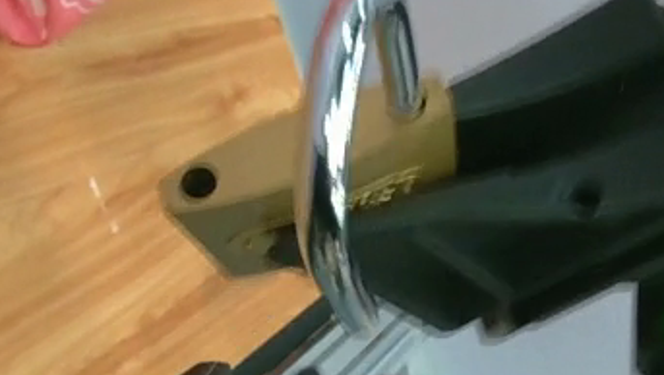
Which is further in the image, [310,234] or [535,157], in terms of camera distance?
[535,157]

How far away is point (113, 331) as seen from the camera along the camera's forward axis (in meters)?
0.60

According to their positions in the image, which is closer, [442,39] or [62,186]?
[62,186]

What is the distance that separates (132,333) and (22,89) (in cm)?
18.4

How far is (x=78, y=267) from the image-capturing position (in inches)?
23.08

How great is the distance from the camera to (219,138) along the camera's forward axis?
731mm

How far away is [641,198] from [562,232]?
0.02 metres

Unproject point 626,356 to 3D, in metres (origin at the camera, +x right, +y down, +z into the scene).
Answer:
(0.304, 0.175, 0.833)

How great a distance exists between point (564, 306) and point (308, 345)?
549mm

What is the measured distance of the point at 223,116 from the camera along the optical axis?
0.74 meters

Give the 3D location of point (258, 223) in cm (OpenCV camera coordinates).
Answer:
(-1.6, 0.9, 19.2)

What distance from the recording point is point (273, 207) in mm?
189

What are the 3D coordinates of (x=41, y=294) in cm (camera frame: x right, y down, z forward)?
(-19.0, 7.2, 55.9)

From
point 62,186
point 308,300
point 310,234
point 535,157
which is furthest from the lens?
point 308,300

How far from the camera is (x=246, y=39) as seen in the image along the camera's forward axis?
31.03 inches

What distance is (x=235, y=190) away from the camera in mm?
185

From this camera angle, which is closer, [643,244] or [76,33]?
[643,244]

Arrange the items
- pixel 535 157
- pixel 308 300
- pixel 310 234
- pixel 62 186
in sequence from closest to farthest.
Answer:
pixel 310 234, pixel 535 157, pixel 62 186, pixel 308 300

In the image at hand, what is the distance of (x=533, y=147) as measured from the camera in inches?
9.04

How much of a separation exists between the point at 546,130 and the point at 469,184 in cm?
3.4

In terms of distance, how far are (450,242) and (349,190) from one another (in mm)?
35

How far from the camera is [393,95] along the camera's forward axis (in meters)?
0.18

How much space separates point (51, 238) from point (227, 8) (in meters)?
0.29
